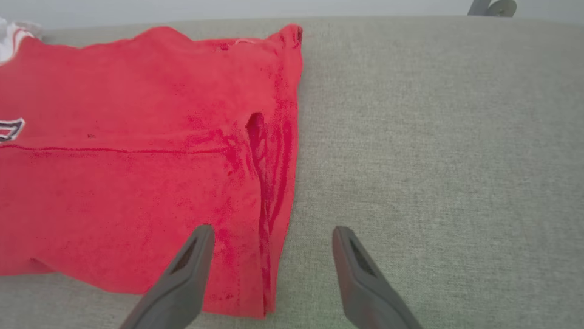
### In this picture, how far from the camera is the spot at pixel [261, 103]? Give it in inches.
It's about 8.1 inches away.

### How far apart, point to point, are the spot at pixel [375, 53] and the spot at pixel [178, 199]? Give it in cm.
That's roughly 19.7 centimeters.

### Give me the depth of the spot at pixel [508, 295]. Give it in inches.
I'd estimate 6.0 inches.

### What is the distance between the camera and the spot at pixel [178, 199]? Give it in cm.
It's roughly 17.5 centimeters from the lens.

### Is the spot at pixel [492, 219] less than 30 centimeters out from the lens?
Yes

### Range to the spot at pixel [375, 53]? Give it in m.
It's 0.262 meters away.

